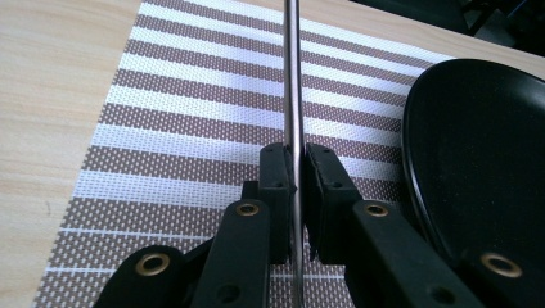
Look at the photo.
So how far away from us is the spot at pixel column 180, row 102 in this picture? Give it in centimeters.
13.5 centimeters.
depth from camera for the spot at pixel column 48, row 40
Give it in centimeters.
13.4 centimeters.
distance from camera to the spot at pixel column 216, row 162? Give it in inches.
4.9 inches.
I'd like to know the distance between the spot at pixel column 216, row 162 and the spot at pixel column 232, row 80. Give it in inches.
2.1 inches.
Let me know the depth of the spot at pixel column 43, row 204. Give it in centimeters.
9.7 centimeters.
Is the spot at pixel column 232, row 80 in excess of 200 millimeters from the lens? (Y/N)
N.
